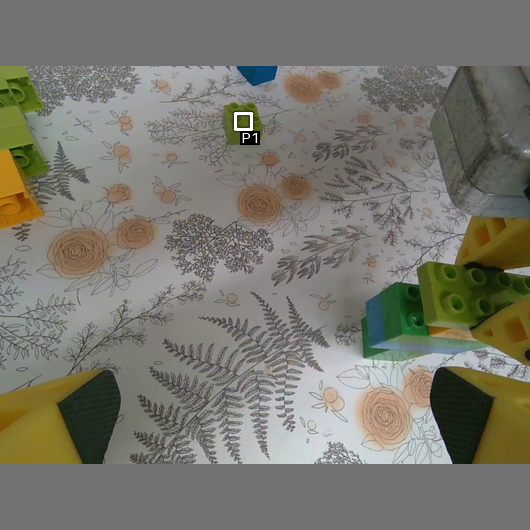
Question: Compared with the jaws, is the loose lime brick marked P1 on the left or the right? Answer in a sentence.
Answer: To reach the loose lime brick marked P1, the hand has to go left.

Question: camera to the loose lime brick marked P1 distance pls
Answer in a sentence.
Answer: Relative to the camera, the loose lime brick marked P1 sits at a depth of 29.8 cm.

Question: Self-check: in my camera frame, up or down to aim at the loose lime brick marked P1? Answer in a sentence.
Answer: Pointing the TCP at the loose lime brick marked P1 means moving it in the image up.

